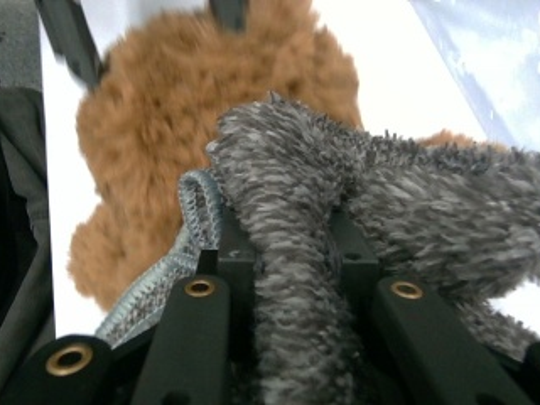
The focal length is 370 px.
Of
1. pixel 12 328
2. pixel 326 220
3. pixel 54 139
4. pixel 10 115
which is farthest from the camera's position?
pixel 10 115

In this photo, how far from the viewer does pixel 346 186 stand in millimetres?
109

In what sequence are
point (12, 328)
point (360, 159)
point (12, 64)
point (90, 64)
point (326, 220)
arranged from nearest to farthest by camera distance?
point (326, 220) → point (360, 159) → point (90, 64) → point (12, 328) → point (12, 64)

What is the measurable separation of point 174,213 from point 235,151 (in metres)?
0.067

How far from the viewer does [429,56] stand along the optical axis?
289mm

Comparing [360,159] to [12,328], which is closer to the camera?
[360,159]

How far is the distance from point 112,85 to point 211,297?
0.136m

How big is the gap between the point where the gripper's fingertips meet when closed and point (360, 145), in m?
0.040

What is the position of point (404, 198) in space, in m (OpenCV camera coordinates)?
(0.035, -0.001, 0.098)

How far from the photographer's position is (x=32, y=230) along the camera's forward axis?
1.021 feet

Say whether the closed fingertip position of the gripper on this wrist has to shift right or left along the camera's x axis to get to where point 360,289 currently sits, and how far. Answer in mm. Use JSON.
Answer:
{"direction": "right", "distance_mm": 18}

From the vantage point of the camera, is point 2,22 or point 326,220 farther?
point 2,22

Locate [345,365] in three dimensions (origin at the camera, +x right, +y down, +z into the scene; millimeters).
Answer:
(14, 30, 69)

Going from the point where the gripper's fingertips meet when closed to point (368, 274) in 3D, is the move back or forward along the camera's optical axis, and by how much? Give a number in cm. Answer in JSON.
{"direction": "back", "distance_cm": 3.6}

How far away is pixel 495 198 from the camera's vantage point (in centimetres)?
9.4

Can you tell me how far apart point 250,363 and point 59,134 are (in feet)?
0.772

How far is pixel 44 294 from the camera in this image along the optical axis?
0.297 meters

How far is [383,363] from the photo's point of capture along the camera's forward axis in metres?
0.066

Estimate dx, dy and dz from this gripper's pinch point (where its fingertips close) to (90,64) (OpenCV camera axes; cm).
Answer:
(-7.1, -6.1, 2.6)

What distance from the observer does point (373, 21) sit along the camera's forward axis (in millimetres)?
300

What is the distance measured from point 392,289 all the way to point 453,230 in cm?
3.1

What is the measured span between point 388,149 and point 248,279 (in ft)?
0.230

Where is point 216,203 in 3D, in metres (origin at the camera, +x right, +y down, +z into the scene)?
(-0.014, 0.000, 0.096)

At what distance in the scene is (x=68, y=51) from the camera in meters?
0.134

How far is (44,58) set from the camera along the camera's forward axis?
26.5 centimetres

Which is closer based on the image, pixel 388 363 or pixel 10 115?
pixel 388 363
